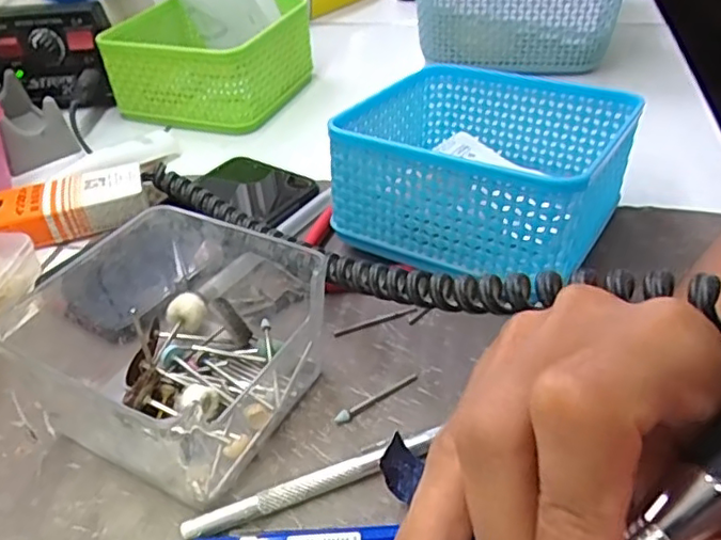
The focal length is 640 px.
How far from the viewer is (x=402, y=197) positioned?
31.0 cm

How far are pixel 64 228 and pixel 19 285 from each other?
46 millimetres

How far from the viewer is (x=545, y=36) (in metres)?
0.507

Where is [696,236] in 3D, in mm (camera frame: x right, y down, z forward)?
(184, -18, 357)

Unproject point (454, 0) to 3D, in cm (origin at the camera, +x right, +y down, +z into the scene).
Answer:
(7.2, -20.8, 49.8)

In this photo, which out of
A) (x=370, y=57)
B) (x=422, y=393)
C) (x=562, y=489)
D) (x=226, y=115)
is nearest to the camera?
(x=562, y=489)

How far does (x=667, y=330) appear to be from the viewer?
0.147 meters

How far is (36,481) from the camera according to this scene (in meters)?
0.250

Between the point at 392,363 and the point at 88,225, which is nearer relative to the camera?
the point at 392,363

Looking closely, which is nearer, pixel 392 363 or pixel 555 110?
pixel 392 363

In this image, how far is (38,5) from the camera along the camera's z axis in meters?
0.492

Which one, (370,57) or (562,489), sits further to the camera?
(370,57)

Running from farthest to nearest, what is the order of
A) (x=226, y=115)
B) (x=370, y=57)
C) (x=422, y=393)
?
1. (x=370, y=57)
2. (x=226, y=115)
3. (x=422, y=393)

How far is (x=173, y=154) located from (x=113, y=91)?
0.096 metres

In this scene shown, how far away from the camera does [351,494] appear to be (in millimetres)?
240

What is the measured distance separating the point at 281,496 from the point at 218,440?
0.116 feet

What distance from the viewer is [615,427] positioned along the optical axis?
12.3 centimetres

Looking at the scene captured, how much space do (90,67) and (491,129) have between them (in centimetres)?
31.9

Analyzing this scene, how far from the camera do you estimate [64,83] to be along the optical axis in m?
0.517

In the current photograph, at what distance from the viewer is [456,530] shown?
0.146m

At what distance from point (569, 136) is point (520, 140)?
3.0 cm

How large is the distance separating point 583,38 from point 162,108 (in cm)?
33.1

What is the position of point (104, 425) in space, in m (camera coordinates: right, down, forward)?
(-0.108, 0.065, 0.266)
